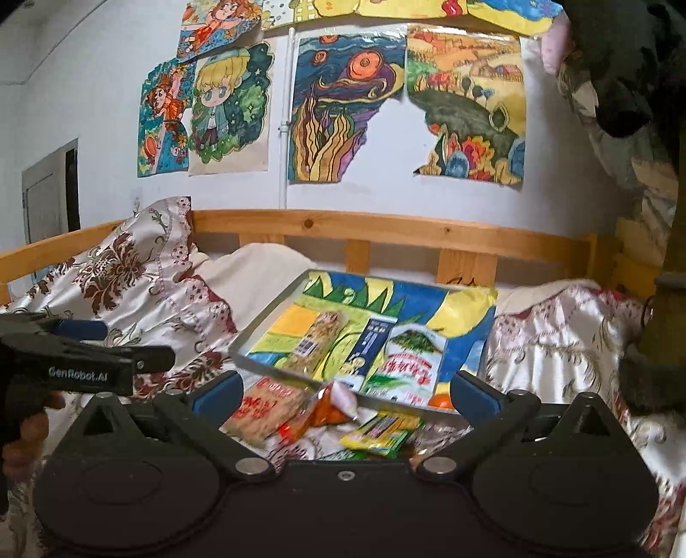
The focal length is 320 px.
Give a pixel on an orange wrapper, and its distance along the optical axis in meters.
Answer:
(330, 406), 0.346 meters

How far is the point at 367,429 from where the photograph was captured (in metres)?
0.306

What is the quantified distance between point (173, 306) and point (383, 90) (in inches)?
23.84

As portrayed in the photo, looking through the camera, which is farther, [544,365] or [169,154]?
[169,154]

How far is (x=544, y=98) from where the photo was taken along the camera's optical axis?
1.610ft

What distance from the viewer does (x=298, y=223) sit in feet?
2.179

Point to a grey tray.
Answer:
(253, 356)

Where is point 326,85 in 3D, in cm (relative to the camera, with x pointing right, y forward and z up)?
(-4.9, 60.9, 47.5)

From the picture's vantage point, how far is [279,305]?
565 millimetres

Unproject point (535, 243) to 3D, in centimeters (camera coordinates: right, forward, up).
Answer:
(36.7, 54.4, 10.3)

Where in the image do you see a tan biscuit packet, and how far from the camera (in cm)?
(320, 339), 45.4 cm

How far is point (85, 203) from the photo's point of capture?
0.935 metres

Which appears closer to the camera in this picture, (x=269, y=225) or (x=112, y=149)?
(x=269, y=225)

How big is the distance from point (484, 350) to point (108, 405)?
42.2cm

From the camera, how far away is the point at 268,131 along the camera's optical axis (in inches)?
26.67

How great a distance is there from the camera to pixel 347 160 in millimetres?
658

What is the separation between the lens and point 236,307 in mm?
583

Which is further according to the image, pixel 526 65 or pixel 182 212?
pixel 182 212

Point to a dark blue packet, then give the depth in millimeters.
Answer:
(368, 347), 461 millimeters

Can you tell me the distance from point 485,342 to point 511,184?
375mm

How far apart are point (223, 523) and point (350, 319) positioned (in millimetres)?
498
